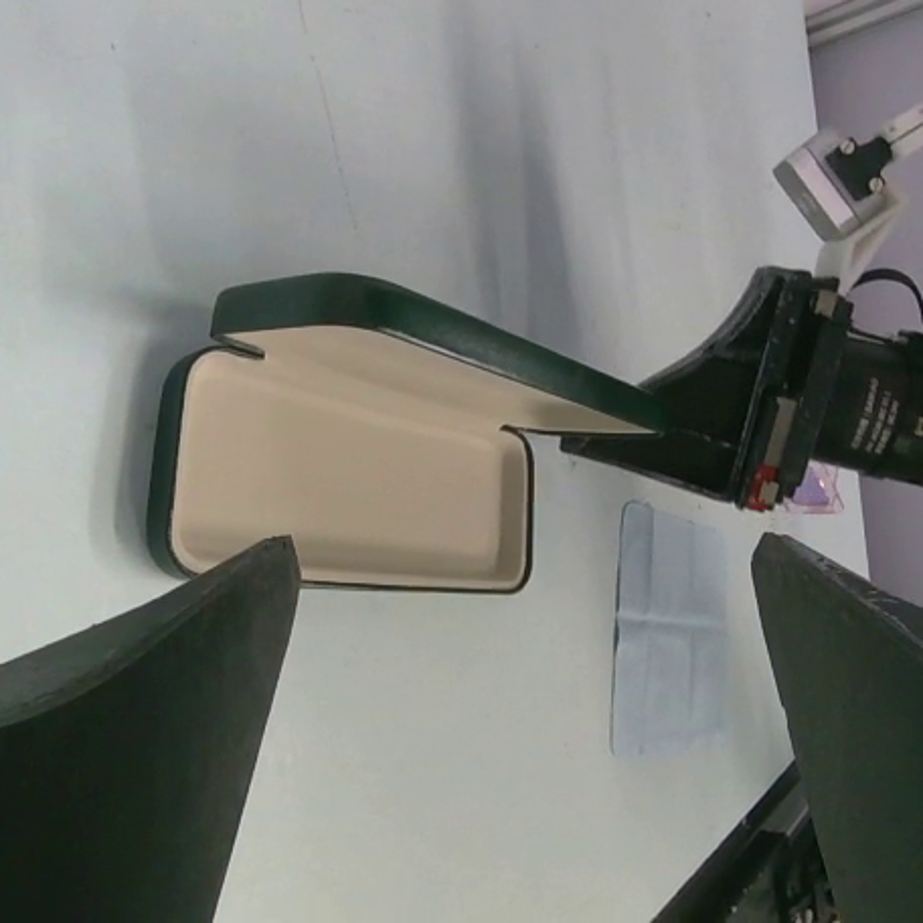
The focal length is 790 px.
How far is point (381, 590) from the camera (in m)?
0.288
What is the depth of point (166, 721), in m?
0.096
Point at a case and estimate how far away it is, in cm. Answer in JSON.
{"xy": [355, 415], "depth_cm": 28.3}
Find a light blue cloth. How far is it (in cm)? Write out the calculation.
Location: (670, 620)
Endpoints: (666, 751), (676, 519)
Size in the image = √((676 - 666)² + (751 - 519)²) = 232 px
Physical size ≈ 13.3 cm
Depth = focal length · physical size / size in the image = 790 · 13.3 / 232 = 45.3 cm
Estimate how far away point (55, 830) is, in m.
0.074
